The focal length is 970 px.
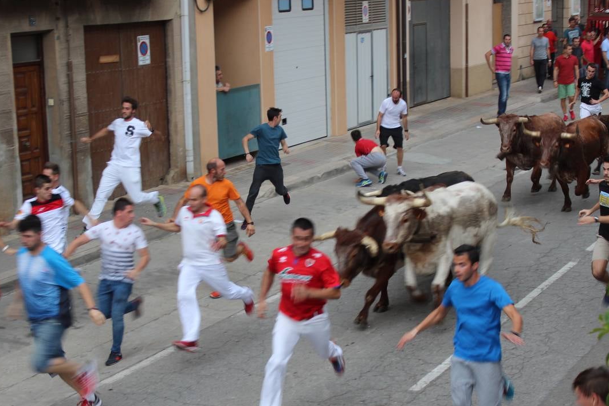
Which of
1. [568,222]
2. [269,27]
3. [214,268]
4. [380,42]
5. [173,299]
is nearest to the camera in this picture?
[214,268]

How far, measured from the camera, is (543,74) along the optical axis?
26.8 meters

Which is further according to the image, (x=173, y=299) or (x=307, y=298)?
(x=173, y=299)

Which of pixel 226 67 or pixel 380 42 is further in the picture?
pixel 380 42

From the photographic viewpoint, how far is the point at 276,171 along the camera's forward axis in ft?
46.8

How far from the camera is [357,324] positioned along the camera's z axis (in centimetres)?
1011

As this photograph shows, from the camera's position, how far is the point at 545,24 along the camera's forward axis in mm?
29492

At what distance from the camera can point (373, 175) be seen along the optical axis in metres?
17.2

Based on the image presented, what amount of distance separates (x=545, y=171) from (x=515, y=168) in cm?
219

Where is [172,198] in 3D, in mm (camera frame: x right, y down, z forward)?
(-2179, -76, 15984)

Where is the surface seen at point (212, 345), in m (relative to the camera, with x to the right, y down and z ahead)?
(-0.94, 1.45, 9.80)

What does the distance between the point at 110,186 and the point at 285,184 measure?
3.98 metres

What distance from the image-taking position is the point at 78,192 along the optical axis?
15021 millimetres

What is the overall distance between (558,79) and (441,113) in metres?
3.11

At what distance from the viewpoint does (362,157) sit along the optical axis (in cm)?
1638

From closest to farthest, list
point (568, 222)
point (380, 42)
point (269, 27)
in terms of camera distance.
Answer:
point (568, 222) < point (269, 27) < point (380, 42)

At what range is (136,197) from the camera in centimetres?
1346

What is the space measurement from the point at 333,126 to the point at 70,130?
25.2 ft

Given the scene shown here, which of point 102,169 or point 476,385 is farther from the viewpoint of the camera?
point 102,169

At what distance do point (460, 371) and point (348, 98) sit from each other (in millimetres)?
15198

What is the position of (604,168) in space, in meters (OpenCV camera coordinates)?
(2.98, -0.34, 9.59)

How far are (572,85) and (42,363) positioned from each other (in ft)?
55.9

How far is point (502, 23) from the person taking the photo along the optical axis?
92.7 ft
